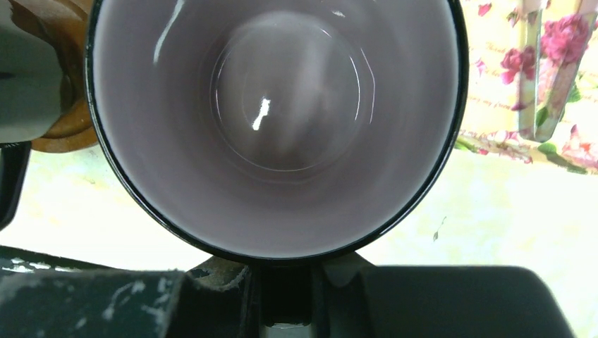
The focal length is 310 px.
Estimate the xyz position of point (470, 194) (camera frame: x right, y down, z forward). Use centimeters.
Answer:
(13.2, 1.8, 23.2)

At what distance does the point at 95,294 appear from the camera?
0.03 metres

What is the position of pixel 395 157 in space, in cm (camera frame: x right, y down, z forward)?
(3.2, -0.5, 10.1)

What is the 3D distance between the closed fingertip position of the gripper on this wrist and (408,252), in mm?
137

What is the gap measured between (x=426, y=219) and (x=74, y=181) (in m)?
0.26

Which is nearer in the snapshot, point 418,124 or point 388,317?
point 388,317

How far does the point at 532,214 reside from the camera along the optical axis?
239 millimetres

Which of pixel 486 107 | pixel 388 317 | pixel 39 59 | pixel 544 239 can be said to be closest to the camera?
pixel 388 317

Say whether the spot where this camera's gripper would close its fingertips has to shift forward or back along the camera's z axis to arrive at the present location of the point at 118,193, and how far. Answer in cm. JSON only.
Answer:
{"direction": "forward", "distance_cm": 7.0}

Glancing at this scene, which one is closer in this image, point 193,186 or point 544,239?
point 193,186

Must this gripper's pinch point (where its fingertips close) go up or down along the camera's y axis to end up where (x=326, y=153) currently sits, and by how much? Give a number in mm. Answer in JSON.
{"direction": "up", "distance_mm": 28}

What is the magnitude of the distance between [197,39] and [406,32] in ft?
0.24

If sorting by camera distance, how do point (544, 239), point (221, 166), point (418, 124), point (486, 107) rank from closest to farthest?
1. point (418, 124)
2. point (221, 166)
3. point (486, 107)
4. point (544, 239)

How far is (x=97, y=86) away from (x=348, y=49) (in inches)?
3.65

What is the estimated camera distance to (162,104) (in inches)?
3.91

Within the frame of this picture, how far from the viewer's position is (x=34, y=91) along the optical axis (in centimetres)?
14.7

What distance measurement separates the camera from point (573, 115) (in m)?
0.22

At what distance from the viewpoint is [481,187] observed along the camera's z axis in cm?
23.1

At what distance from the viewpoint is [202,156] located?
0.373ft

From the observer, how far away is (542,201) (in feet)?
0.78

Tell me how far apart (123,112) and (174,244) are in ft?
0.56

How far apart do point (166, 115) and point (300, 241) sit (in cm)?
6.0

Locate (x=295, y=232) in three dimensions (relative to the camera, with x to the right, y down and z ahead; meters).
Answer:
(-0.001, 0.019, 0.094)

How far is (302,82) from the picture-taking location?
13.7 centimetres

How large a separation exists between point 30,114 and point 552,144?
32.9 centimetres

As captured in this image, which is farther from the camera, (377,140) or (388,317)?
(377,140)

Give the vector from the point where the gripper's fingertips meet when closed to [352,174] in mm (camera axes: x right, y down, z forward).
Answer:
(24, -19, -35)
